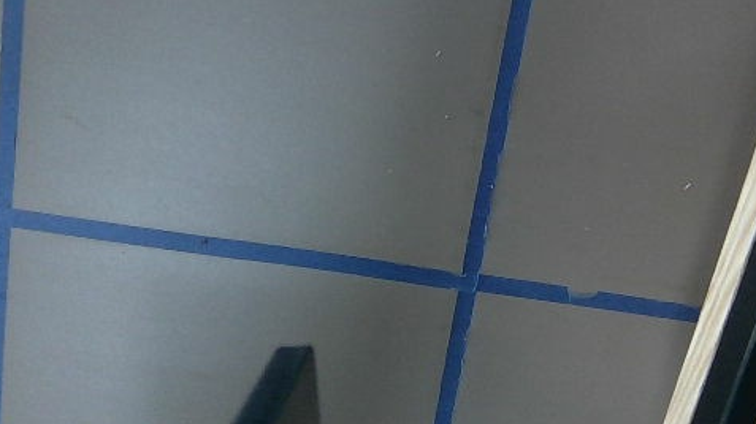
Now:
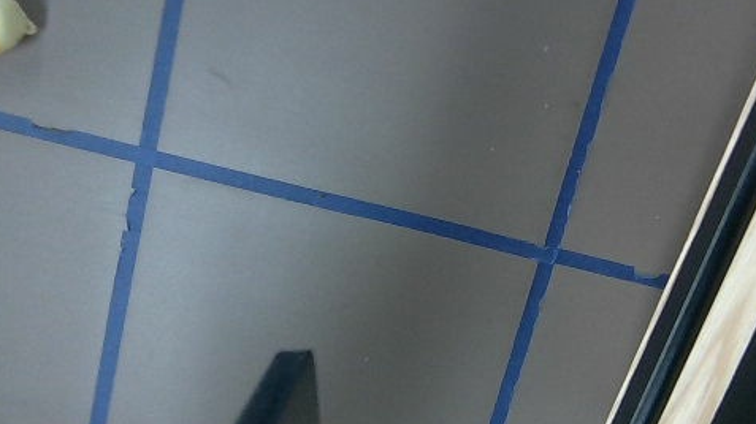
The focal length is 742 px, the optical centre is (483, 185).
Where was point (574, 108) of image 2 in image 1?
[478, 117]
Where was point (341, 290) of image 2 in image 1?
[241, 344]
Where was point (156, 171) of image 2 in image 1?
[14, 231]
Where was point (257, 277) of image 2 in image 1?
[144, 339]
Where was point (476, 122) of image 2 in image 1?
[369, 143]
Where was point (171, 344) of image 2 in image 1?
[58, 422]
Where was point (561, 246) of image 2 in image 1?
[482, 271]
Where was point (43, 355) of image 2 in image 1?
out of view
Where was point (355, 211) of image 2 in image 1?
[245, 255]
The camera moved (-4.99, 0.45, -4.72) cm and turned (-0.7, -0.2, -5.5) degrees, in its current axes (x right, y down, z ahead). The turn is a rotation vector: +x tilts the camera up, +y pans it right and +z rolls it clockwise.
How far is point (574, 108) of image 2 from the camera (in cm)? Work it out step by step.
Same point in image 1: (478, 117)
Lens distortion: small
Corrected for the turn = (478, 117) rotated by (0.7, 0.2, 5.5) degrees = (488, 108)
Shift in x = 488 - 574 = -86 px
Pixels from centre = 488 - 483 = 5 px
Depth = (focal length · move right - pixels from centre · move ahead) / shift = (742 · (-4.99) - 5 · (-4.72)) / (-86) = (-3702.58 - (-23.6)) / (-86) = -3678.98 / (-86) = 42.8 cm
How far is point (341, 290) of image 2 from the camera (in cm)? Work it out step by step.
Same point in image 1: (241, 344)
Lens distortion: small
Corrected for the turn = (241, 344) rotated by (0.7, 0.2, 5.5) degrees = (231, 311)
Shift in x = 231 - 341 = -110 px
Pixels from centre = 231 - 483 = -252 px
Depth = (focal length · move right - pixels from centre · move ahead) / shift = (742 · (-4.99) - (-252) · (-4.72)) / (-110) = (-3702.58 - 1189.44) / (-110) = -4892.02 / (-110) = 44.5 cm
